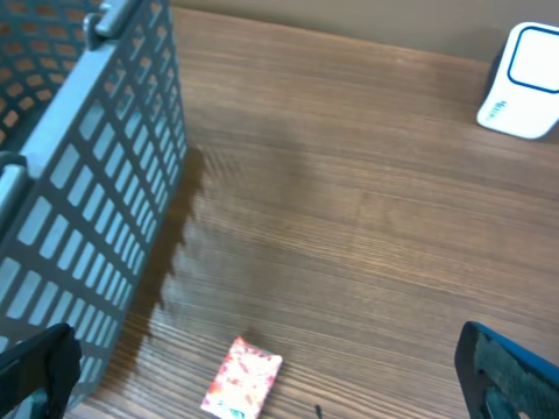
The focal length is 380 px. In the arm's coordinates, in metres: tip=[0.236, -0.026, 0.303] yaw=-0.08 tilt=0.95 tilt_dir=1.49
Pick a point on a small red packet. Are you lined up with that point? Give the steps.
Small red packet: pixel (242, 378)
Where the gripper would land, going straight down: (267, 393)
Error right in the image ≈ -0.024 m
Error up in the image ≈ 0.012 m
Image right, in the arm's axes = (cos(yaw), sin(yaw)) = (cos(-0.08), sin(-0.08)) = (0.997, -0.080)
Image up, in the arm's axes = (-sin(yaw), cos(yaw)) = (0.080, 0.997)
Move = error right × image right + error up × image up = -0.024 × (0.997, -0.080) + 0.012 × (0.080, 0.997) = (-0.023, 0.014) m
Goal = tip + move = (0.236, -0.026) + (-0.023, 0.014) = (0.213, -0.012) m
Distance to move = √((-0.023)² + 0.014²) = 0.027 m
Lined up (within 0.02 m)? 0.027 ≥ 0.02, so no
